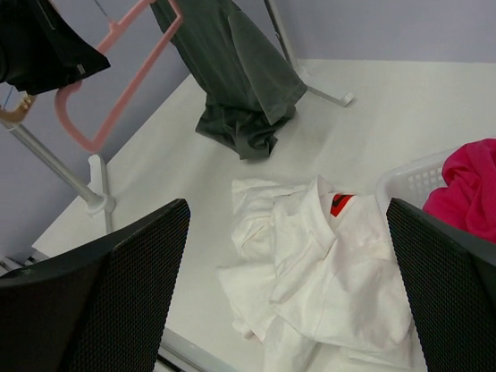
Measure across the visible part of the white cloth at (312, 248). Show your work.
Physical size ≈ 19.5 cm
Edge pixels: (310, 184), (317, 342)
Size in the image = √((317 - 310)² + (342 - 184)²) = 158 px
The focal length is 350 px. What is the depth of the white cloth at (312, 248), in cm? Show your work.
Distance from the camera = focal length × physical size / size in the image = 350 × 19.5 / 158 = 43.2 cm
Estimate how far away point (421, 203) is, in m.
0.51
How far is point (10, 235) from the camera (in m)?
0.77
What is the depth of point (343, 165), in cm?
65.7
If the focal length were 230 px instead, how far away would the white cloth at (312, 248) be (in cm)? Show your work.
Distance from the camera = focal length × physical size / size in the image = 230 × 19.5 / 158 = 28.4 cm
